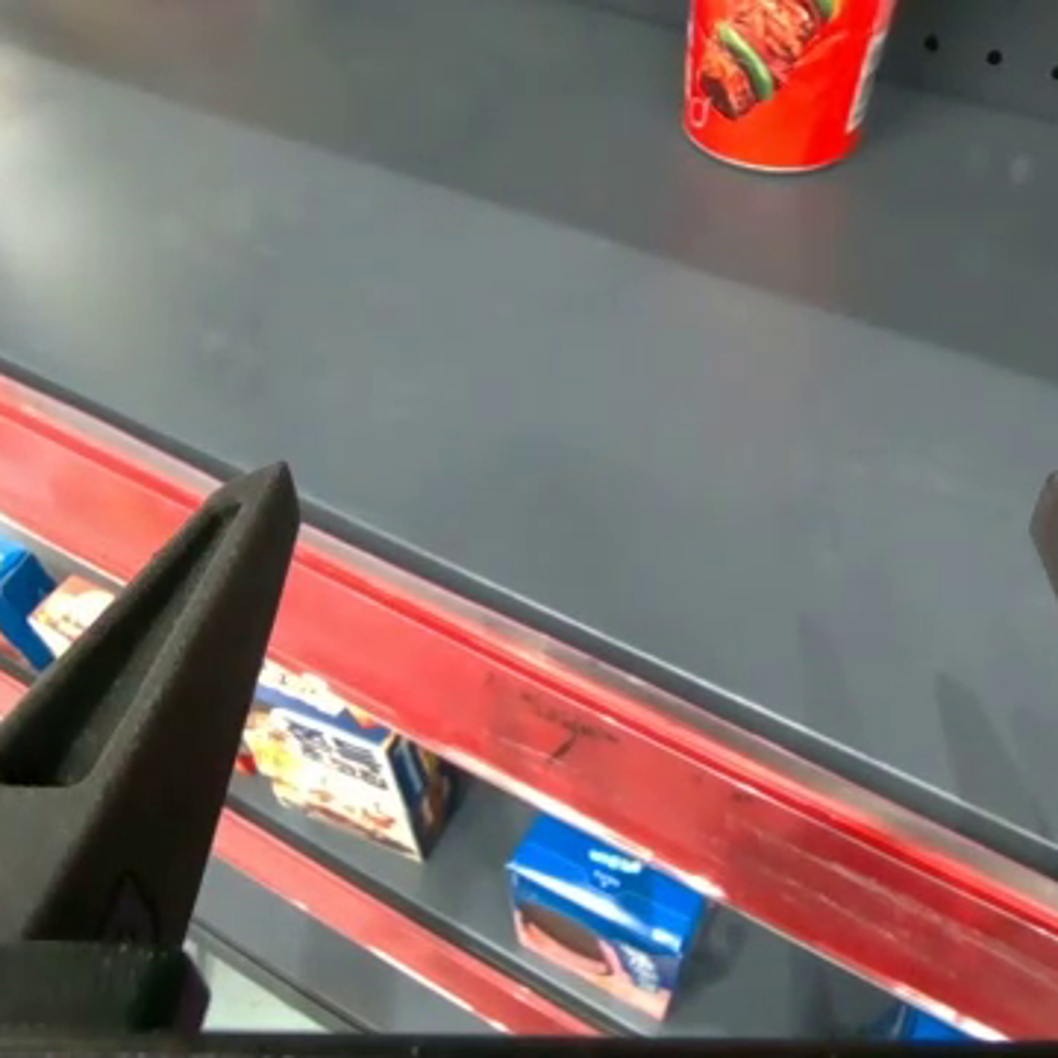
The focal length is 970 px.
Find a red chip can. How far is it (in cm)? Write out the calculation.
Location: (780, 54)
Endpoints: (686, 86), (868, 86)
Span in the image = 868 − 686 = 182 px
Real span ≈ 6.6 cm
Distance = focal length × real span / span in the image = 970 × 6.6 / 182 = 35.2 cm
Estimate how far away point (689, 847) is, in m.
0.24
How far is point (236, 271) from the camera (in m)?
0.32
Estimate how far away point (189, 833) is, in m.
0.09
